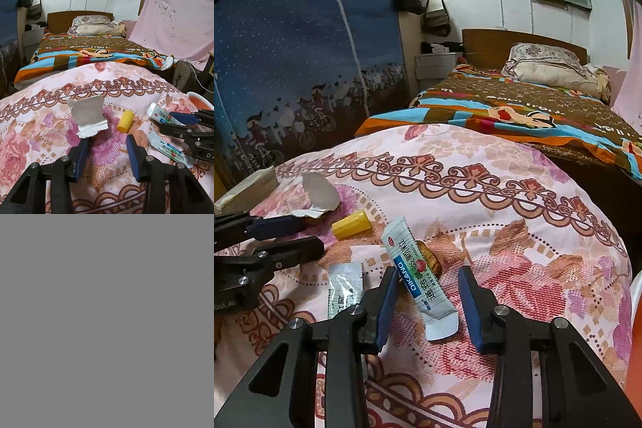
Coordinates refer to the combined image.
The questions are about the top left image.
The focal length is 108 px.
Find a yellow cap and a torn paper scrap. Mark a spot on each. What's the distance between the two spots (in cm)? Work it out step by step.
Yellow cap: pixel (125, 120), depth: about 13.5 cm
Torn paper scrap: pixel (87, 118), depth: about 12.3 cm
Offset in the image plane: about 4.6 cm
Depth offset = 13.5 - 12.3 = 1.2 cm
Straight-line distance = sqrt(offset in the image plane^2 + depth offset^2) = sqrt(4.6^2 + 1.2^2) = 4.8 cm
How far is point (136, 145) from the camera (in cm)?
9.4
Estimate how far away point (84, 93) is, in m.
0.156
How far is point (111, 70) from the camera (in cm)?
20.0
